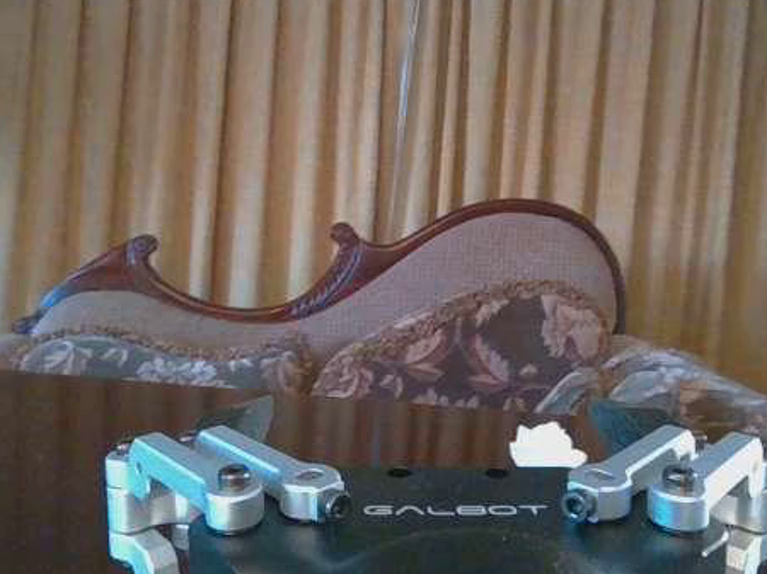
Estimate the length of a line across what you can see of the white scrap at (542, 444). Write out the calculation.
True size ≈ 4.7 cm
Edges: (510, 444), (573, 444)
Size in the image = 573 - 510 = 63 px
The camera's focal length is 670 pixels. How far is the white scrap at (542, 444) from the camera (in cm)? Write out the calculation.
Depth = focal length · true size / size in the image = 670 · 4.7 / 63 = 50.0 cm
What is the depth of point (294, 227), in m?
2.405
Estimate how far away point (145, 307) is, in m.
1.834
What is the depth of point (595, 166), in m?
2.431
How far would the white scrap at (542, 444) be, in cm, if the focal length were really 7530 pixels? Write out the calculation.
Depth = focal length · true size / size in the image = 7530 · 4.7 / 63 = 561.8 cm
